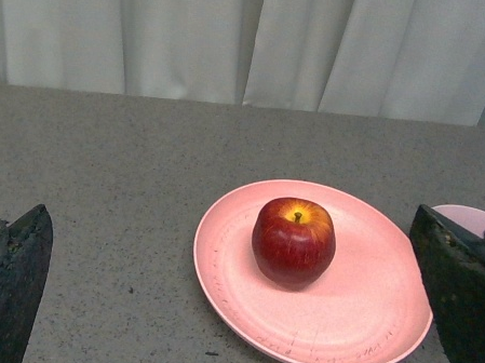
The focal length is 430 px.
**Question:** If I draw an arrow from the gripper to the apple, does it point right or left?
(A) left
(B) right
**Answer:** (B) right

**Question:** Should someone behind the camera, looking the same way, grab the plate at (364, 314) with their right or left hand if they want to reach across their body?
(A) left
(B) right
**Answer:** (A) left

